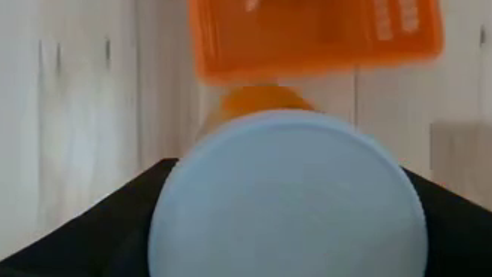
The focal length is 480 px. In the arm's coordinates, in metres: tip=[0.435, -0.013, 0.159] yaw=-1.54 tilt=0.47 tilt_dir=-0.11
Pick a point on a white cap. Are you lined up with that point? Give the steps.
White cap: pixel (288, 239)
Where the gripper would land: (279, 181)
Error right in the picture: about -0.004 m
Error up in the picture: about -0.007 m
Picture right, in the arm's axes = (cos(yaw), sin(yaw)) = (cos(-1.54), sin(-1.54)) = (0.031, -1.000)
Picture up, in the arm's axes = (-sin(yaw), cos(yaw)) = (1.000, 0.031)
Move = error right * picture right + error up * picture up = -0.004 * (0.031, -1.000) + (-0.007) * (1.000, 0.031) = (-0.007, 0.004) m
Target = tip + move = (0.435, -0.013) + (-0.007, 0.004) = (0.428, -0.009) m
Distance to move = sqrt((-0.007)^2 + 0.004^2) = 0.008 m
Lined up (within 0.02 m)? 0.008 < 0.02, so yes
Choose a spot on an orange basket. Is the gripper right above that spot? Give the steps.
Orange basket: pixel (279, 27)
Where the gripper would land: (279, 181)
Error right in the picture: about 0.025 m
Error up in the picture: about 0.077 m
Picture right, in the arm's axes = (cos(yaw), sin(yaw)) = (cos(-1.54), sin(-1.54)) = (0.031, -1.000)
Picture up, in the arm's axes = (-sin(yaw), cos(yaw)) = (1.000, 0.031)
Move = error right * picture right + error up * picture up = 0.025 * (0.031, -1.000) + 0.077 * (1.000, 0.031) = (0.078, -0.023) m
Target = tip + move = (0.435, -0.013) + (0.078, -0.023) = (0.513, -0.036) m
Distance to move = sqrt(0.078^2 + (-0.023)^2) = 0.081 m
Lined up (within 0.02 m)? 0.081 >= 0.02, so no
